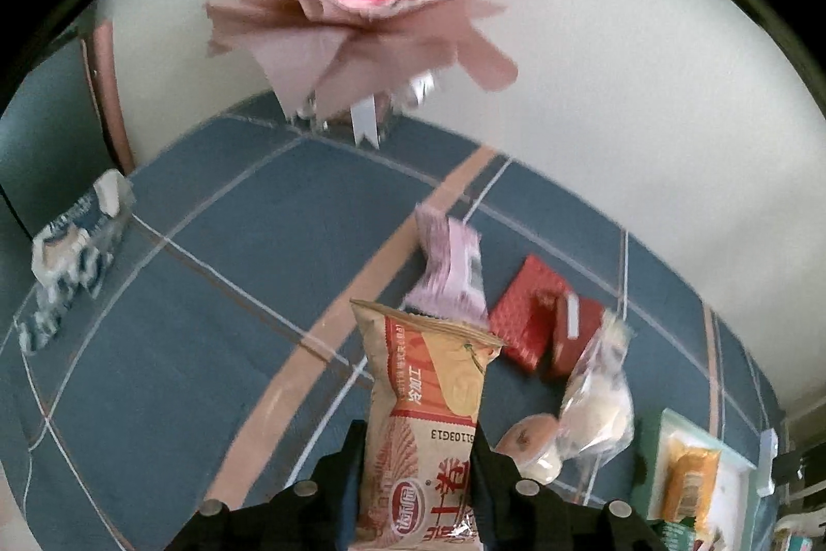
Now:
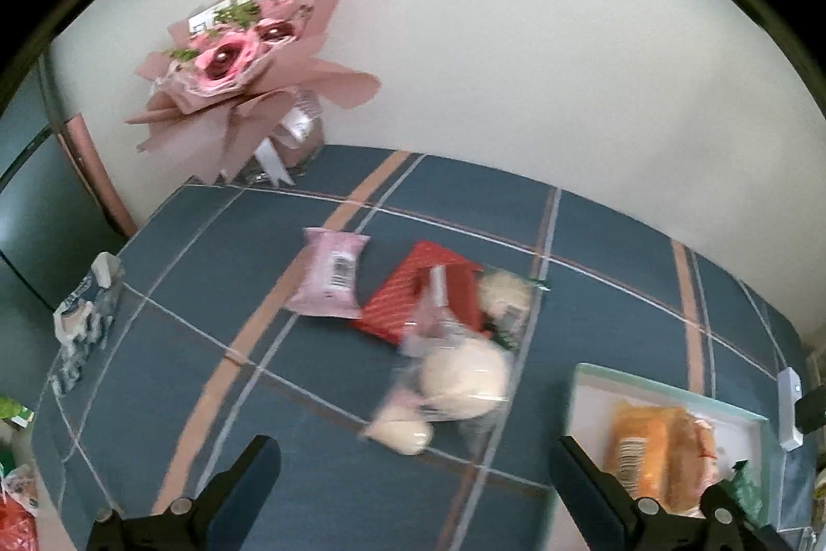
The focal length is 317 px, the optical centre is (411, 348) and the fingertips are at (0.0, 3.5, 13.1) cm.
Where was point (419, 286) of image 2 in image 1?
[535, 307]
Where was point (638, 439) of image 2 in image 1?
[697, 473]
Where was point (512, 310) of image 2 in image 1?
[616, 350]
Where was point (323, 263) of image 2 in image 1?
[459, 257]
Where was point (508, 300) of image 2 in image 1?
[612, 339]
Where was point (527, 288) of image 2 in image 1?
[624, 330]
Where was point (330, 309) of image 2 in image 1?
[460, 314]
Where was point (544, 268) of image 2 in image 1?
[624, 311]
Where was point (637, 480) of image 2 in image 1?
[697, 506]
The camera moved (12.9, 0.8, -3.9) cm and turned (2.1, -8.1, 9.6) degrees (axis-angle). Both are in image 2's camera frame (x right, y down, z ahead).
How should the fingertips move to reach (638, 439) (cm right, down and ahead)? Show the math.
Same point in image 1: (697, 473)
Lens distortion: too large to triangulate
Estimated depth: about 17.1 cm
Right of the camera: about 15.7 cm
Down from the camera: about 6.3 cm
Offset = (right, down, depth) - fingertips = (15.7, 6.3, 17.1) - (0.0, 3.5, 13.1) = (15.7, 2.8, 4.0) cm
Is that point where the fingertips would close? no
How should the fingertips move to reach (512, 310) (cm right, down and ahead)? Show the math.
Same point in image 1: (616, 350)
Lens distortion: too large to triangulate
Estimated depth: about 25.1 cm
Right of the camera: about 8.3 cm
Down from the camera: about -3.1 cm
Offset = (right, down, depth) - fingertips = (8.3, -3.1, 25.1) - (0.0, 3.5, 13.1) = (8.3, -6.6, 12.0) cm
Is that point where the fingertips would close? no
